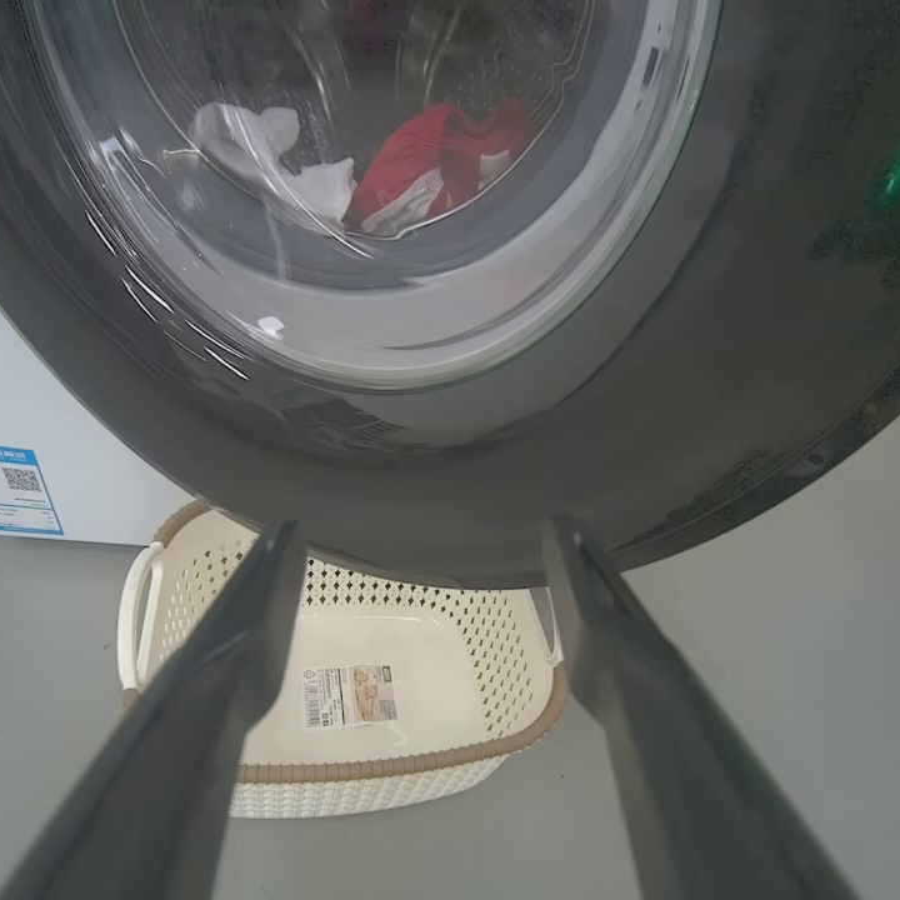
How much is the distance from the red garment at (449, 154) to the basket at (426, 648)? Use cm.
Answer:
41.8 cm
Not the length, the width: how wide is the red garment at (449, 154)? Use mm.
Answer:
70 mm
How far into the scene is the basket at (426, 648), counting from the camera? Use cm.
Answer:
57.3 cm
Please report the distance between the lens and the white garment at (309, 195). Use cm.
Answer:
42.6 cm
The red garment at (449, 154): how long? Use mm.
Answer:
143 mm
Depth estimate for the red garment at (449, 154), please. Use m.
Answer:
0.436 m
